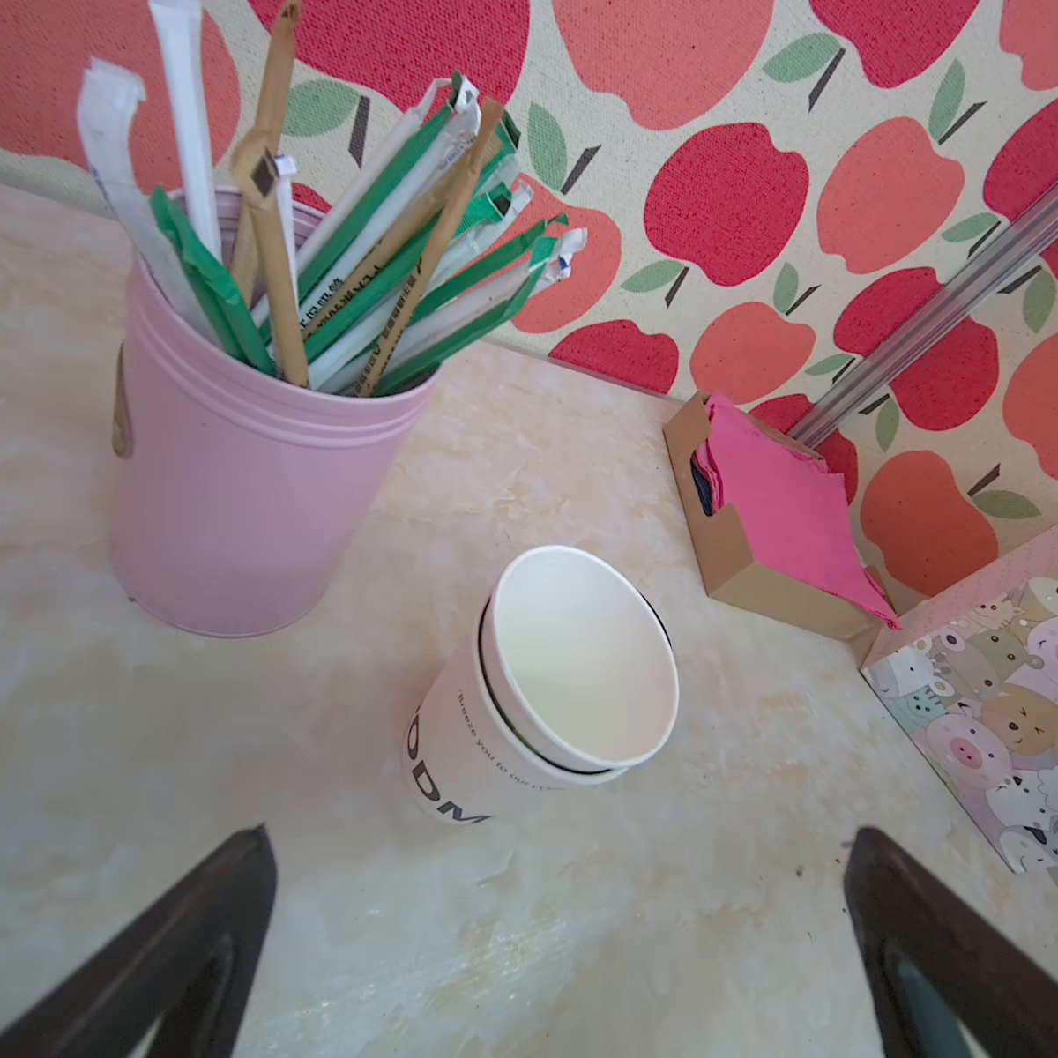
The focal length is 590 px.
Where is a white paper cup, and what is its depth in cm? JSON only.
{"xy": [579, 659], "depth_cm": 25.5}
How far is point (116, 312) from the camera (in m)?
0.353
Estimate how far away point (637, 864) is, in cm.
33.8
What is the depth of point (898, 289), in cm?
73.6
